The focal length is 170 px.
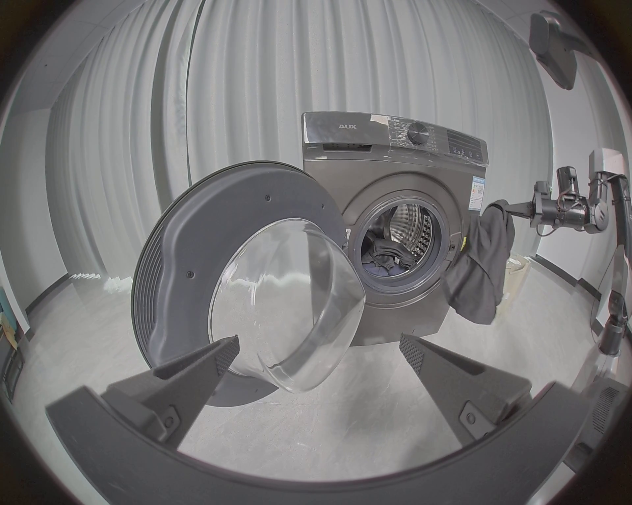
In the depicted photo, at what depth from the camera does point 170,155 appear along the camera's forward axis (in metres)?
0.744

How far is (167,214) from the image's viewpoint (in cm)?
13.6

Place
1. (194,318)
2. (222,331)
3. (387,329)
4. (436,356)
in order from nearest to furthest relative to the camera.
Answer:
(436,356) < (194,318) < (222,331) < (387,329)

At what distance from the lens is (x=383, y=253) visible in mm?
635

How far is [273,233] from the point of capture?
0.233 metres

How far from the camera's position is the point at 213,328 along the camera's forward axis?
0.589 ft

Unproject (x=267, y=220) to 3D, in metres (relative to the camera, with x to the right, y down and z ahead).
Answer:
(-0.064, -0.042, 0.219)

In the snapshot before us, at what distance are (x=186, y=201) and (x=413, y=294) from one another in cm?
67.9

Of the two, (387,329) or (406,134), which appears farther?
(387,329)

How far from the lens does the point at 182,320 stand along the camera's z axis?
14.6cm

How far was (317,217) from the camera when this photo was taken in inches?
12.20

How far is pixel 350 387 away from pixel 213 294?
615mm

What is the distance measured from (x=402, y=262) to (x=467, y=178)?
14.43 inches

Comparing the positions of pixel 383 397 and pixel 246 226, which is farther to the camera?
pixel 383 397

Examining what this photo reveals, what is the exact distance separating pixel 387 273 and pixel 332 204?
41.1 cm

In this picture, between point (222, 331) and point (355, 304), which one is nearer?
point (222, 331)

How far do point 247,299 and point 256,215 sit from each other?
104 millimetres

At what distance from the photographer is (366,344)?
26.22 inches

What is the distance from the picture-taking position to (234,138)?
31.68 inches

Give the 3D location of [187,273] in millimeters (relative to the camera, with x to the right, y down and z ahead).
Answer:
(-128, 22, 147)

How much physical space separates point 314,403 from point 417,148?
33.21 inches

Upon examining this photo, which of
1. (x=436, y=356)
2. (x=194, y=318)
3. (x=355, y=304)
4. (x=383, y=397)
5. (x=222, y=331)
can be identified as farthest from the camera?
(x=383, y=397)

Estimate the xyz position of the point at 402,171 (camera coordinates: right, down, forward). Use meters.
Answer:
(0.230, -0.213, 0.397)
